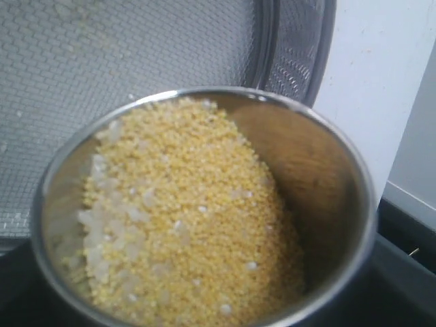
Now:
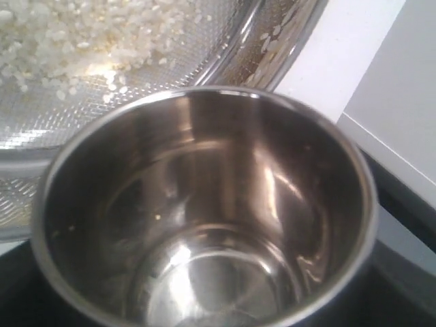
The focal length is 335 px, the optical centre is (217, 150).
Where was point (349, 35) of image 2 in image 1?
[374, 102]
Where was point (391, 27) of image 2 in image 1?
[421, 91]
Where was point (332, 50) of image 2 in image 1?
[358, 119]
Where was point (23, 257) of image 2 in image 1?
on the gripper
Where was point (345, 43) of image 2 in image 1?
[371, 111]
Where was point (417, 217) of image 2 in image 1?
out of view
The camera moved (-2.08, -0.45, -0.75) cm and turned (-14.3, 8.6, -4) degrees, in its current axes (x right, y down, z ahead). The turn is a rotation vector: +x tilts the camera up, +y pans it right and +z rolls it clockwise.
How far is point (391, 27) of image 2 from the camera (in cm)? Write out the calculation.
In image 1: (421, 91)
Lens distortion: small
Without the rotation = (421, 91) rotated by (14.3, -8.6, 4) degrees = (375, 20)
Parallax in x = 375 - 391 = -16 px
Pixels from centre = 375 - 217 = 158 px
Depth = (focal length * move right - pixels from centre * move ahead) / parallax = (335 * (-2.08) - 158 * (-0.75)) / (-16) = (-696.8 - (-118.5)) / (-16) = -578.3 / (-16) = 36.1 cm
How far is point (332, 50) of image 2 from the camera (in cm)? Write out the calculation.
In image 1: (358, 119)
Lens distortion: small
Without the rotation = (358, 119) rotated by (14.3, -8.6, 4) degrees = (312, 43)
Parallax in x = 312 - 332 = -20 px
Pixels from centre = 312 - 217 = 95 px
Depth = (focal length * move right - pixels from centre * move ahead) / parallax = (335 * (-2.08) - 95 * (-0.75)) / (-20) = (-696.8 - (-71.25)) / (-20) = -625.55 / (-20) = 31.3 cm
